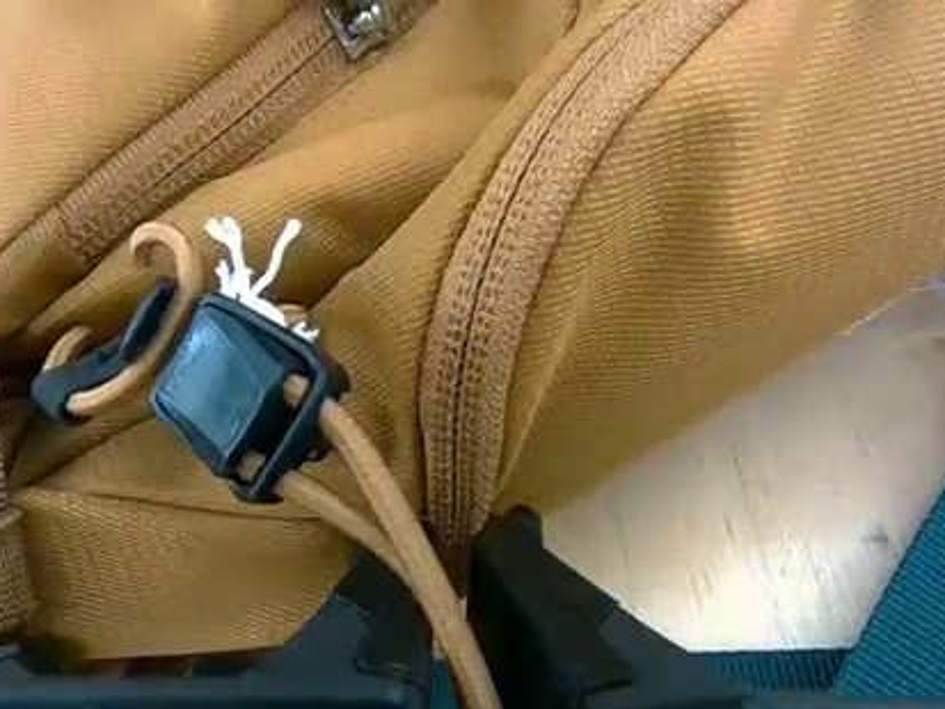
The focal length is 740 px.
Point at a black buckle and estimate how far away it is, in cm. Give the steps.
Location: (234, 362)
Edges: (211, 469), (287, 330)
Size in pixels = √((287 - 211)² + (469 - 330)²) = 158 px
Actual size ≈ 2.0 cm
Distance = focal length · actual size / size in pixels = 740 · 2.0 / 158 = 9.4 cm
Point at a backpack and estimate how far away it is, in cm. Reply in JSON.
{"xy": [612, 190], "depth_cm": 9.0}
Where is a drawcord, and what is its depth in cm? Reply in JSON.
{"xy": [399, 545], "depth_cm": 8.2}
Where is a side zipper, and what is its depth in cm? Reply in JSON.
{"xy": [596, 101], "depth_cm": 8.9}
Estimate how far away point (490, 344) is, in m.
0.091
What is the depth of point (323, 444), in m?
0.091
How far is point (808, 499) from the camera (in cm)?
13.3
